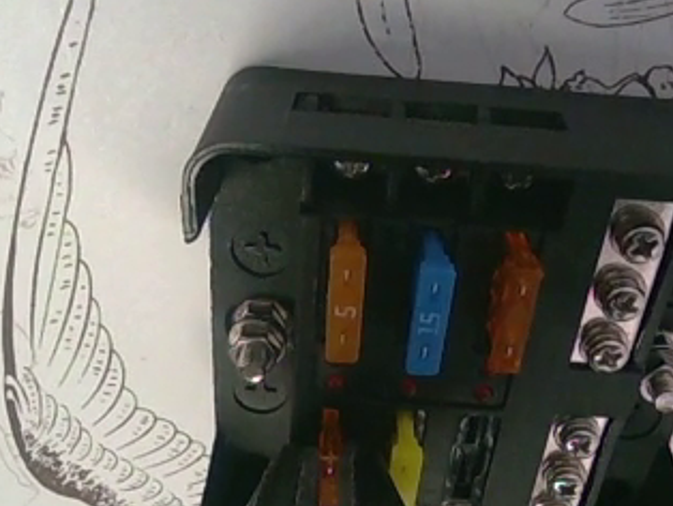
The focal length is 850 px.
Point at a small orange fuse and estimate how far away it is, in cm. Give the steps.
Location: (517, 277)
Edges: (495, 373), (526, 241)
Apparent size = sqrt((526 - 495)^2 + (373 - 241)^2) = 136 px
True size: about 2.1 cm
Depth = focal length * true size / apparent size = 850 * 2.1 / 136 = 13.1 cm
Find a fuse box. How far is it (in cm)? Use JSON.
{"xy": [470, 281], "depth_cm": 12.7}
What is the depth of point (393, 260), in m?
0.126
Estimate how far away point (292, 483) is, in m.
0.118
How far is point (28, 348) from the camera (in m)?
0.171
